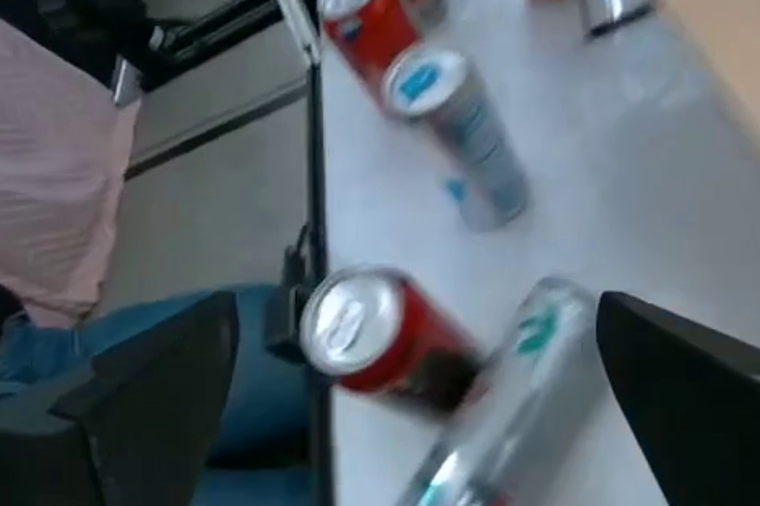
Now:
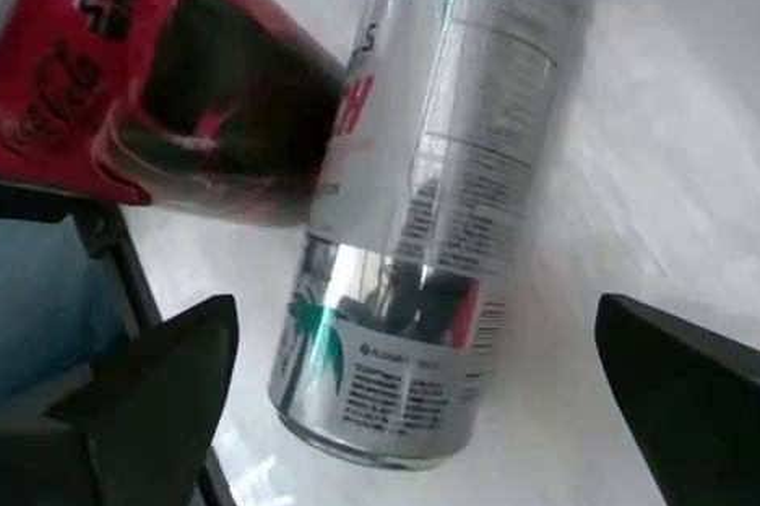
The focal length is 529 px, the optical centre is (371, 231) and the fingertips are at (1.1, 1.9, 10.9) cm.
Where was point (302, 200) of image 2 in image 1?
[446, 422]
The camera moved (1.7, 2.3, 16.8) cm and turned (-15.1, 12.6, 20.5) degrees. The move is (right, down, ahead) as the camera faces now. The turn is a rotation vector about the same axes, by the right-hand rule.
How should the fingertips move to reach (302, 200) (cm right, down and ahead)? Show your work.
Match in image 1: (446, 422)
Lens distortion: small
Corrected for the turn = (446, 422) rotated by (15.1, -12.6, -20.5) degrees = (364, 260)
Disparity in x = 364 - 302 = 62 px
Pixels from centre = 364 - 371 = -7 px
Depth = (focal length * move right - pixels from centre * move ahead) / disparity = (529 * 1.7 - (-7) * 16.8) / 62 = (899.3 - (-117.6)) / 62 = 1016.9 / 62 = 16.4 cm
Right of the camera = (x - centre x) * depth / focal length = (302 - 371) * 16.4 / 529 = -2.1 cm
Down from the camera = (y - centre y) * depth / focal length = (200 - 231) * 16.4 / 529 = -1.0 cm
Offset = (right, down, depth) - fingertips = (-2.1, -1.0, 16.4) - (1.1, 1.9, 10.9) = (-3.2, -2.9, 5.5) cm
Between the fingers? no
